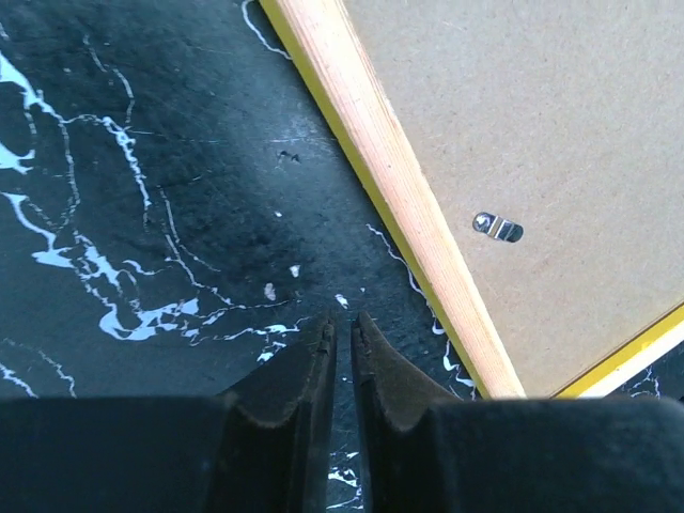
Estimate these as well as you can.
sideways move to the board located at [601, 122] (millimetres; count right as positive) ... 98
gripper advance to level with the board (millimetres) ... 70
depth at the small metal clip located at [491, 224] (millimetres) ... 178
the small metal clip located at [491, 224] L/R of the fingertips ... right
